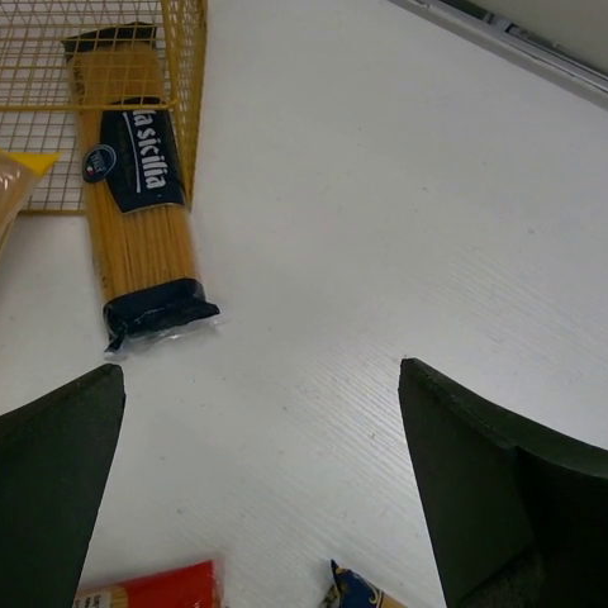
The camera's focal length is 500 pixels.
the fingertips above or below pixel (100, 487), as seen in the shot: above
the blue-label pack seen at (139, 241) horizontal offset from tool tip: left by 0.088 metres
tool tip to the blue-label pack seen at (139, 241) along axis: 0.173 metres
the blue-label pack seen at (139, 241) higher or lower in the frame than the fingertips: higher
